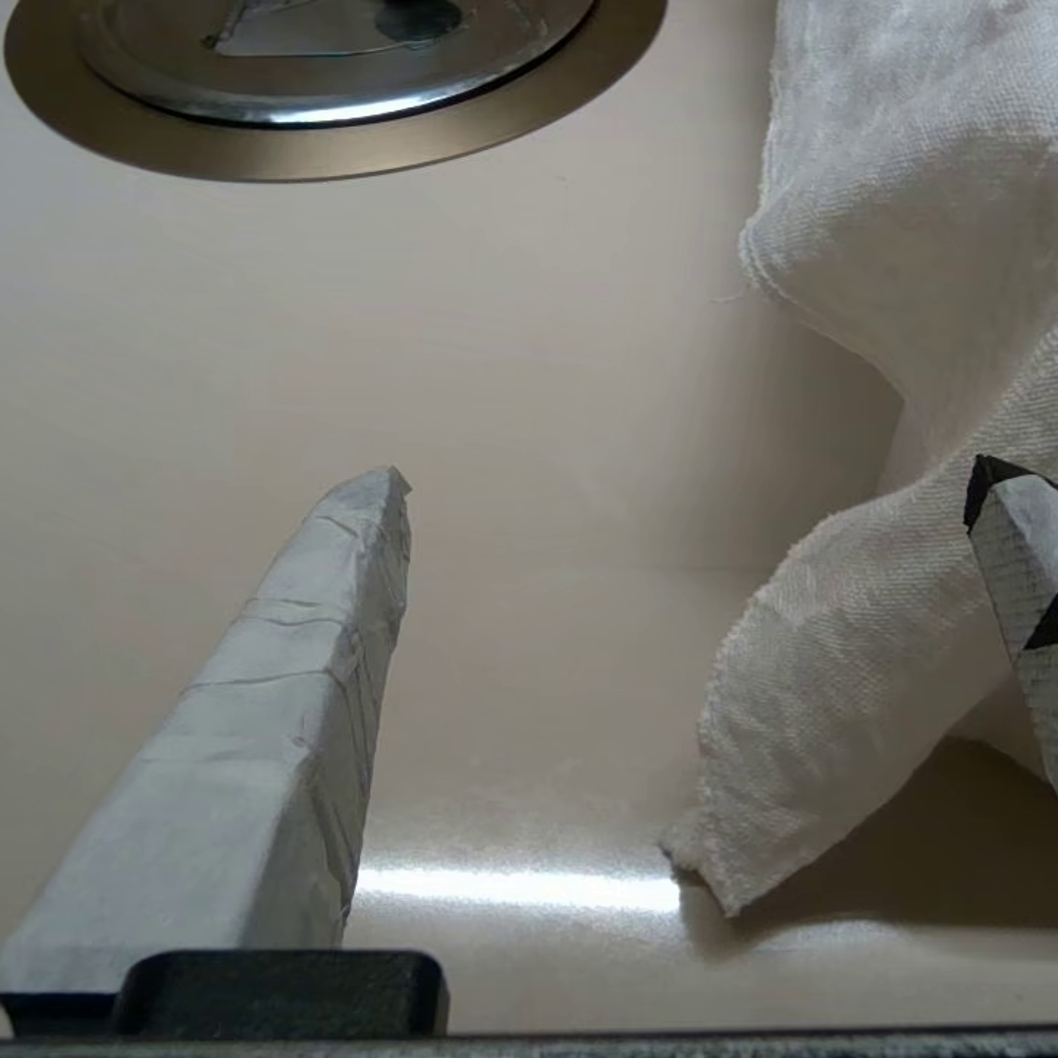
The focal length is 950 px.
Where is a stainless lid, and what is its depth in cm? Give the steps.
Pixel: (228, 60)
Edges: (87, 63), (534, 63)
Apparent span = 534 - 87 = 447 px
Real span: about 16.5 cm
Depth = focal length * real span / apparent span = 950 * 16.5 / 447 = 35.1 cm
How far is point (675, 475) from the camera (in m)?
0.24
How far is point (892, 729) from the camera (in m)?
0.15
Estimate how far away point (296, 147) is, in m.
0.31
